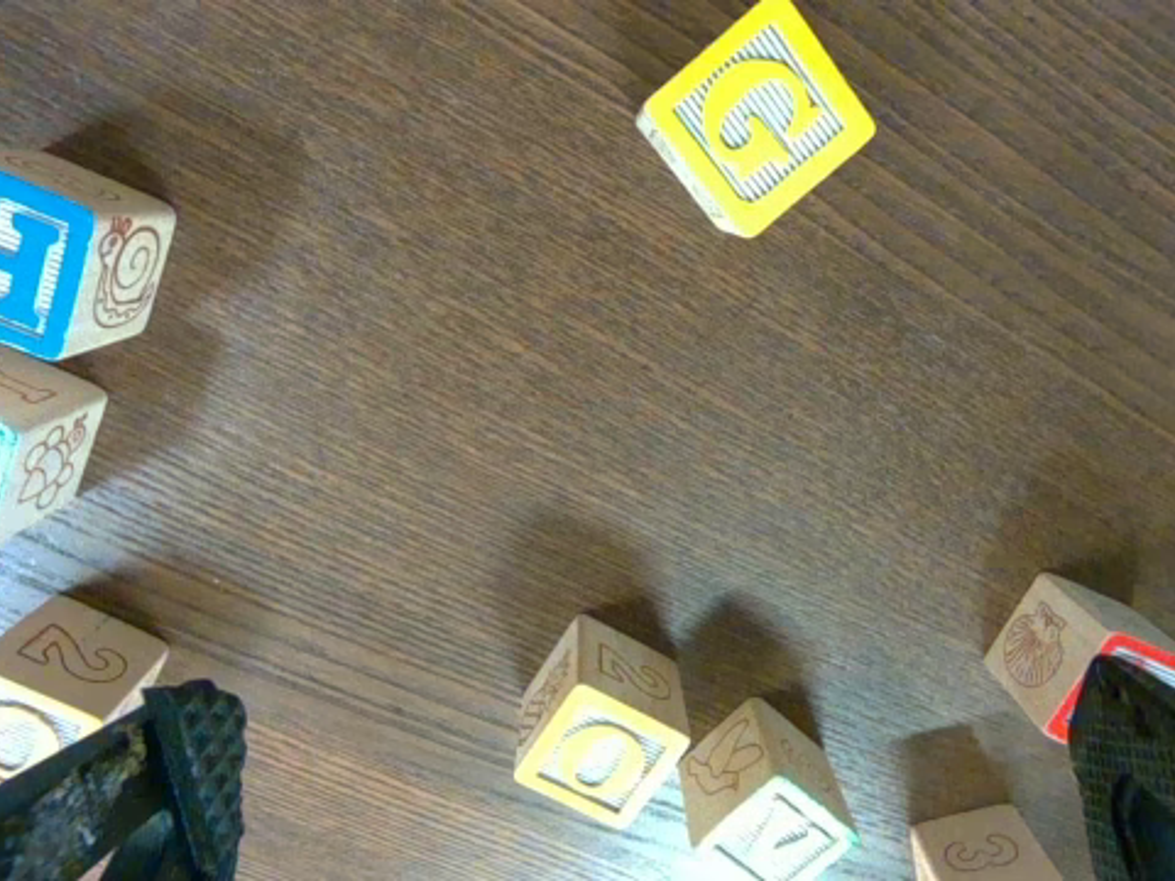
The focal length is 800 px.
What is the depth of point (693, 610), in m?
0.202
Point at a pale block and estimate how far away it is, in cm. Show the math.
Location: (600, 720)
Endpoints: (563, 804), (643, 645)
Size in the image = √((643 − 563)² + (804 − 645)²) = 178 px
True size ≈ 4.1 cm
Distance from the camera = focal length × true size ÷ size in the image = 800 × 4.1 ÷ 178 = 18.4 cm
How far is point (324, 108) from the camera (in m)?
0.164
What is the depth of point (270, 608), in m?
0.197
